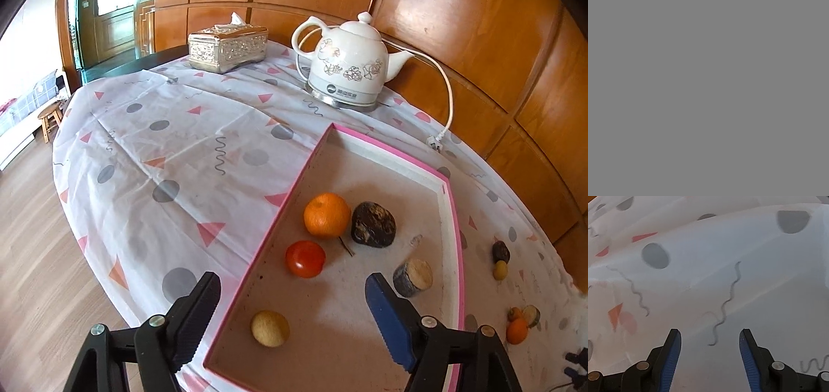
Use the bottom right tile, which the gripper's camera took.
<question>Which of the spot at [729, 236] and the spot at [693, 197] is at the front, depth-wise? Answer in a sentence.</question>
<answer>Pretty sure it's the spot at [729, 236].</answer>
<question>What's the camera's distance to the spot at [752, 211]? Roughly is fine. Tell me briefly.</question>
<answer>About 129 mm.</answer>
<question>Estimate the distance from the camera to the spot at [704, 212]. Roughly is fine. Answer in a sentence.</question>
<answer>It's roughly 202 mm from the lens.</answer>
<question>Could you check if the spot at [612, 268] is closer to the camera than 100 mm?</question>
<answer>no</answer>
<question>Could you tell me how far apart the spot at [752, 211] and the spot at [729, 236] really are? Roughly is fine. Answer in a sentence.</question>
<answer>I get 30 mm.</answer>
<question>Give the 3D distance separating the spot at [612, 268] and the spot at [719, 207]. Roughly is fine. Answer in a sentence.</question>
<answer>The distance is about 157 mm.</answer>
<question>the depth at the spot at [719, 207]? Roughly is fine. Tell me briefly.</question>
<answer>Around 200 mm.</answer>
